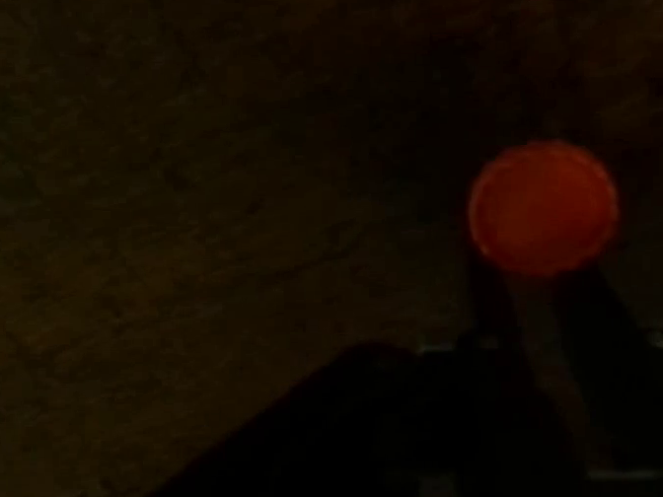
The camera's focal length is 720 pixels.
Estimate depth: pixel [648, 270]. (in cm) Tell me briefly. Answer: The distance between the lens and pixel [648, 270] is 16.1 cm.
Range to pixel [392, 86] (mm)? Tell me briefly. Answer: Pixel [392, 86] lies at roughly 142 mm from the camera.
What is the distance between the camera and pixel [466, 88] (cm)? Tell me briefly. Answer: Pixel [466, 88] appears at a camera distance of 14.0 cm.
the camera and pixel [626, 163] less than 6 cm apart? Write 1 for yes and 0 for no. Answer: 0
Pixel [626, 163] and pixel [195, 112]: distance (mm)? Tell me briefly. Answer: The distance of pixel [626, 163] from pixel [195, 112] is about 90 mm.
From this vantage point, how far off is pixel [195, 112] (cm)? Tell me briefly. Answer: Measured from the camera, pixel [195, 112] is 15.2 cm away.
